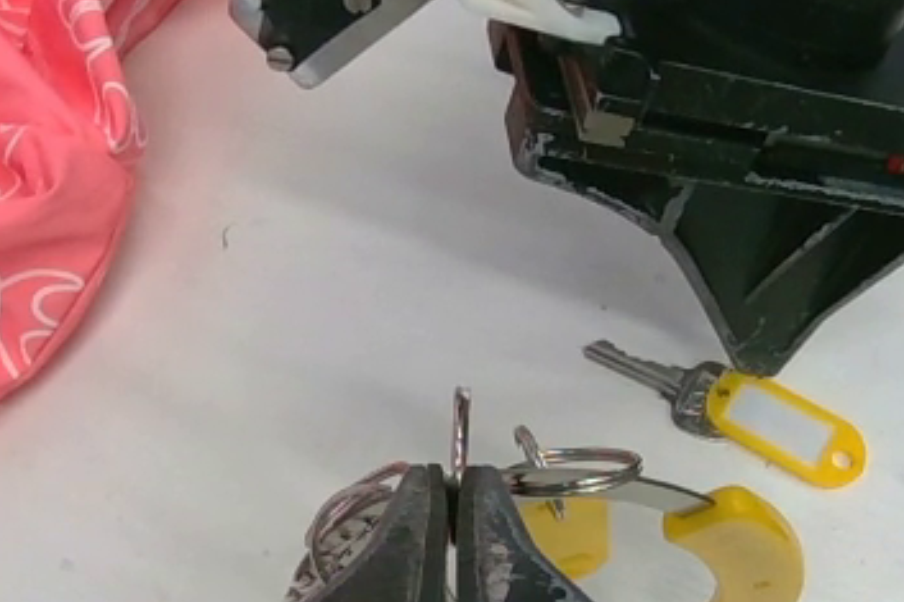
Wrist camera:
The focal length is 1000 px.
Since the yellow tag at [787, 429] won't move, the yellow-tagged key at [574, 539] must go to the right in the image to meet it.
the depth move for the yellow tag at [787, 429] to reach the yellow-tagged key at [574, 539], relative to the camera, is closer
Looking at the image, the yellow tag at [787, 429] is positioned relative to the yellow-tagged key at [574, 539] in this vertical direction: up.
